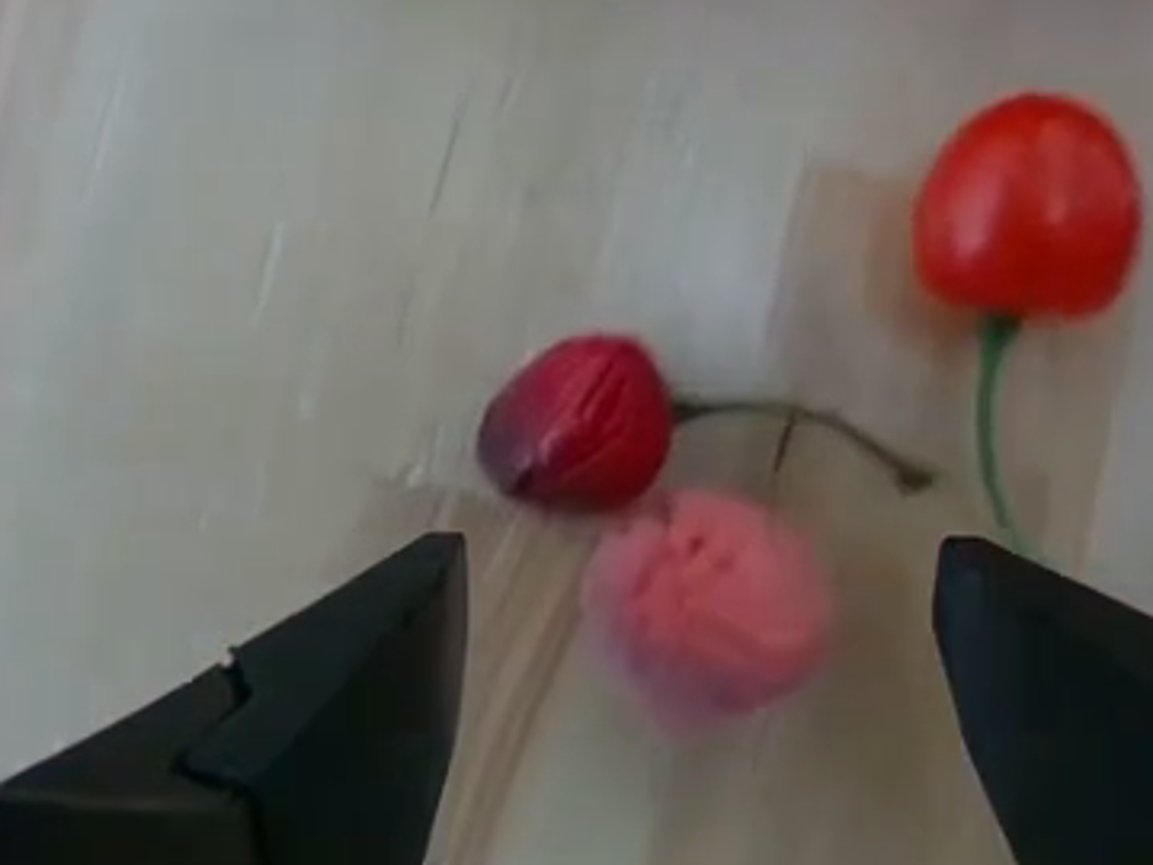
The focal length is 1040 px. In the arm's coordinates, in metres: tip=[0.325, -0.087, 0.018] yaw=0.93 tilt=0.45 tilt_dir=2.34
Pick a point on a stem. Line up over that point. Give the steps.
Stem: at (911, 478)
Spot straight below the gripper: (707, 578)
Error right in the image ≈ 0.027 m
Error up in the image ≈ 0.010 m
Image right, in the arm's axes = (cos(yaw), sin(yaw)) = (cos(0.93), sin(0.93)) = (0.598, 0.802)
Image up, in the arm's axes = (-sin(yaw), cos(yaw)) = (-0.802, 0.598)
Move = error right × image right + error up × image up = 0.027 × (0.598, 0.802) + 0.010 × (-0.802, 0.598) = (0.008, 0.028) m
Target = tip + move = (0.325, -0.087) + (0.008, 0.028) = (0.333, -0.059) m
Distance to move = √(0.008² + 0.028²) = 0.029 m
Lined up before the move (within 0.02 m)? 0.029 ≥ 0.02, so no
